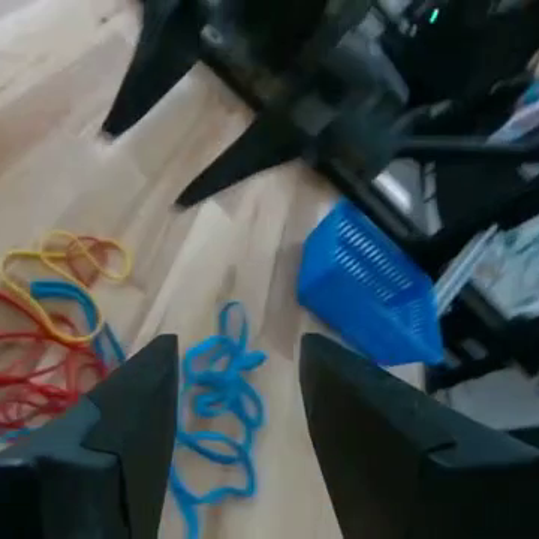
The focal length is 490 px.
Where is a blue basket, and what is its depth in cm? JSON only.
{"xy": [349, 246], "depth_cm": 51.6}
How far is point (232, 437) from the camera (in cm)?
32.9
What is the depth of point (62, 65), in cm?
40.8
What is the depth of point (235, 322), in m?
0.388
